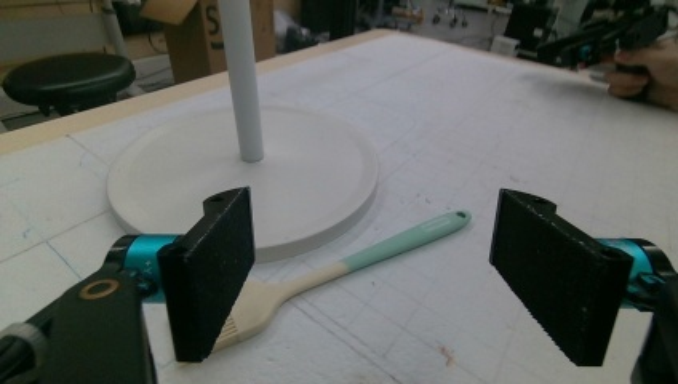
Q: How far back from the lens is the surface at x=515, y=26?
A: 2939 millimeters
B: 1364 millimeters
C: 634 millimeters
A: A
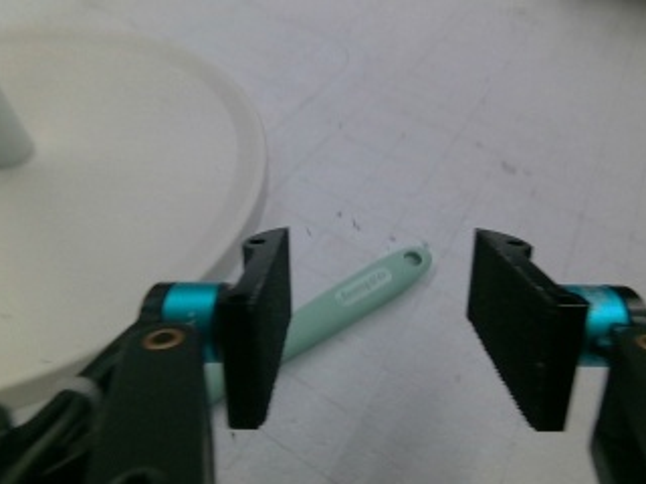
Q: How far back from the lens is the surface at x=7, y=345?
A: 133 millimeters
B: 443 millimeters
C: 243 millimeters
A: A
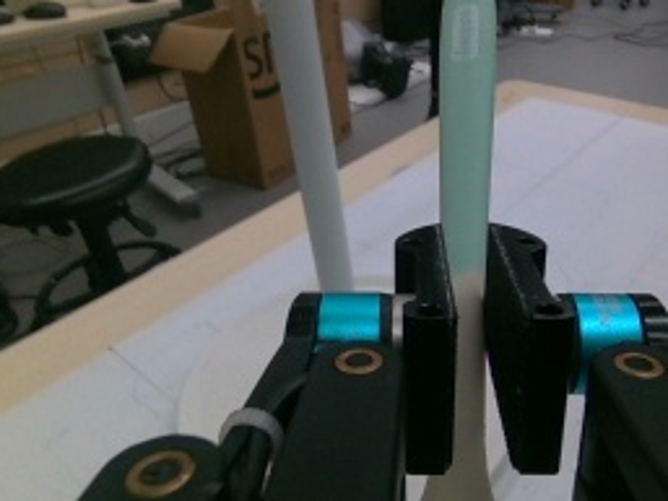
Q: How far back from the lens is the surface at x=32, y=421?
A: 373 millimeters
B: 86 millimeters
C: 228 millimeters
D: 140 millimeters
A: A
